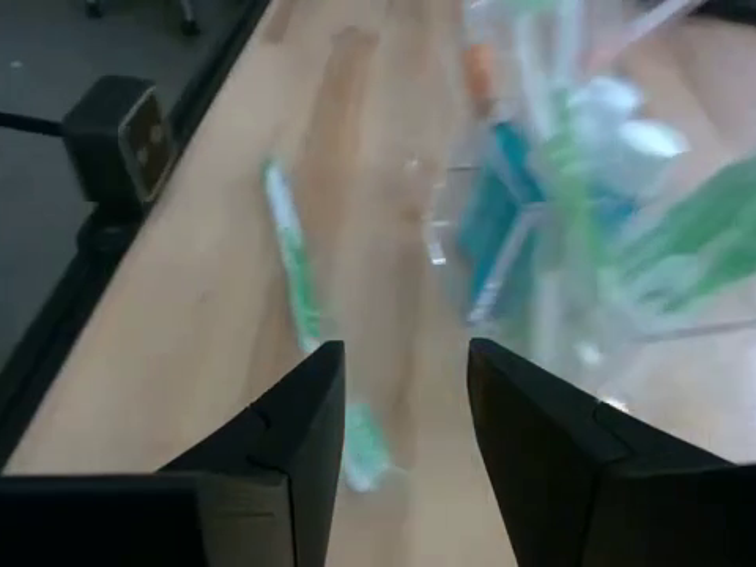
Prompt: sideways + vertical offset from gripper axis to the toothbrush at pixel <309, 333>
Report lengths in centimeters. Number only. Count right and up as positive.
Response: -3.5, -4.3

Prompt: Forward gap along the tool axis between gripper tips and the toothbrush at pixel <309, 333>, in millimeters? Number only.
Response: 103

